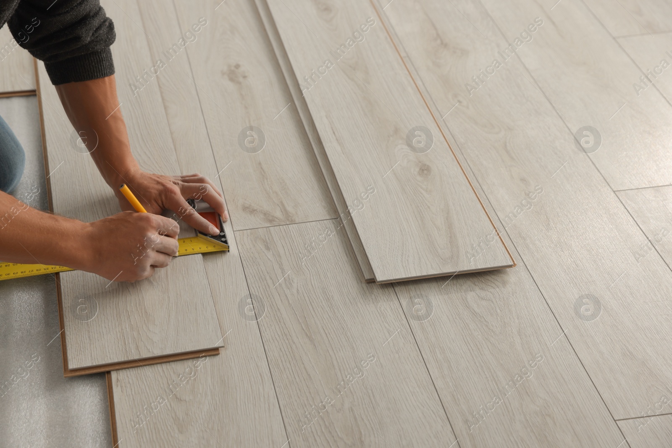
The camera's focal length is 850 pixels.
- What would a ruler say the knitted cuff is, lengthwise?
A. 3.3 inches
B. 2.0 inches
- A
- Report the depth value at the knitted cuff.
A. 89.4 inches
B. 43.3 inches
- B
